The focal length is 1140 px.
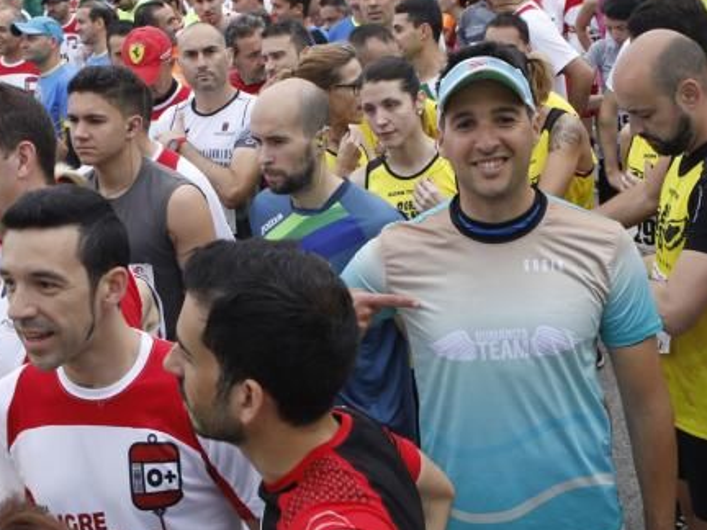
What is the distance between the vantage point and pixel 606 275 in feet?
9.23

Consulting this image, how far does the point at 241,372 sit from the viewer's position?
207 cm

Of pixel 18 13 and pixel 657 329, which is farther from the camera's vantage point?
pixel 18 13

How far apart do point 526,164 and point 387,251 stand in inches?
16.6

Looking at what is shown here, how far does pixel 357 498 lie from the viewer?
6.52 ft

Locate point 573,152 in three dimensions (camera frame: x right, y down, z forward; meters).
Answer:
(0.95, -0.49, 4.95)

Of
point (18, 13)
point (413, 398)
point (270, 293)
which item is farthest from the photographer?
point (18, 13)

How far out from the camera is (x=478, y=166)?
2809 mm

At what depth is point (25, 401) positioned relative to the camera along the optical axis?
2.63 m

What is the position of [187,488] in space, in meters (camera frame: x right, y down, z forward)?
(-0.37, 0.49, 2.54)

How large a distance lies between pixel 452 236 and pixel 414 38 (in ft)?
12.2

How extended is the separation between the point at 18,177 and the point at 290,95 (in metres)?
0.96

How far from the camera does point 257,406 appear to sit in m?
2.07

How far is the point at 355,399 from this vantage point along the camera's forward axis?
345cm

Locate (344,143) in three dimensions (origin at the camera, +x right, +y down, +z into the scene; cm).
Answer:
(-4, -54, 500)

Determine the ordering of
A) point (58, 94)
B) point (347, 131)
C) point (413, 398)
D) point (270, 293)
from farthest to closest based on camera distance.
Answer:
point (58, 94) > point (347, 131) > point (413, 398) > point (270, 293)

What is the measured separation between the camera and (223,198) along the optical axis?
519 centimetres

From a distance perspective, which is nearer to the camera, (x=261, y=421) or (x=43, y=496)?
(x=261, y=421)

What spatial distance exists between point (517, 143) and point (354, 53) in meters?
2.98

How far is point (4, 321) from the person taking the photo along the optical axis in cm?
339

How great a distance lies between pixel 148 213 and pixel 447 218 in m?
1.49

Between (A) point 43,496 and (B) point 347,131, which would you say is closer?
(A) point 43,496

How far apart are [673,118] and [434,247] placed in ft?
2.98
